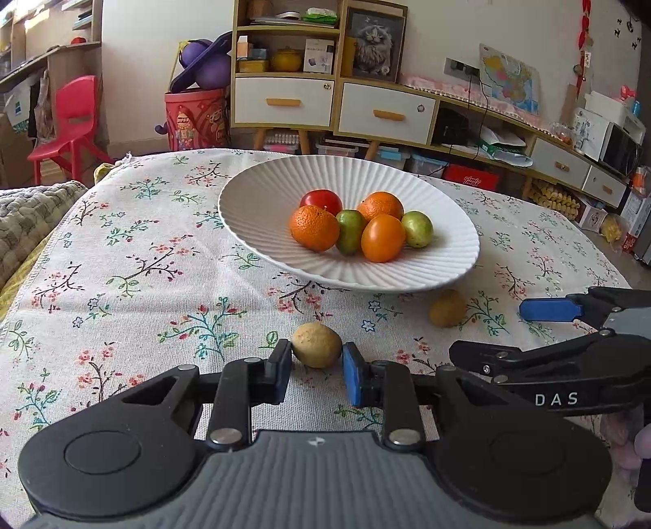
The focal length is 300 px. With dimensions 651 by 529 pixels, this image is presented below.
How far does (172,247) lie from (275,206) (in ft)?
0.311

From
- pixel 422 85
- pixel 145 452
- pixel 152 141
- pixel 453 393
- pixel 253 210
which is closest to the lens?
pixel 145 452

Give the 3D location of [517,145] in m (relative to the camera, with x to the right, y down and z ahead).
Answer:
(0.924, -0.613, 1.076)

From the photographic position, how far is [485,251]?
284 mm

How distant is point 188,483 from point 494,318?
0.757 feet

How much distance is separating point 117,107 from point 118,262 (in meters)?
1.501

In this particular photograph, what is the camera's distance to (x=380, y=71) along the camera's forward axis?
1.073m

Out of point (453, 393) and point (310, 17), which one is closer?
point (453, 393)

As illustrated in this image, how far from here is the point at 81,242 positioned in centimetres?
21.6

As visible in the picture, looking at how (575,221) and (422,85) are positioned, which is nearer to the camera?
(422,85)

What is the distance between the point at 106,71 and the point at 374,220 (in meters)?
1.647

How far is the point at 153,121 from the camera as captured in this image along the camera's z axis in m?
1.185

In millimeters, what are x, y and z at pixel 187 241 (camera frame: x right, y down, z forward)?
(-109, -32, 238)

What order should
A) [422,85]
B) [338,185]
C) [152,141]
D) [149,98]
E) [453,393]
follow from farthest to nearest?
[152,141], [149,98], [422,85], [338,185], [453,393]

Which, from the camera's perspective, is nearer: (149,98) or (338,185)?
(338,185)

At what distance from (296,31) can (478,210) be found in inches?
38.41

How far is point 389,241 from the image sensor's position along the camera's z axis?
0.214 m

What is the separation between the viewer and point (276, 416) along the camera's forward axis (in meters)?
0.141

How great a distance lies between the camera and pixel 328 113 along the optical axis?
1.003 meters

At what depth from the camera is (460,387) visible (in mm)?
82

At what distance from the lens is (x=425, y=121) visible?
100.6 centimetres

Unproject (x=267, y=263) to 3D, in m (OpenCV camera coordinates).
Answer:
(-0.037, -0.011, 0.226)

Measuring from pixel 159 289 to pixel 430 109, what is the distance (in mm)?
1157
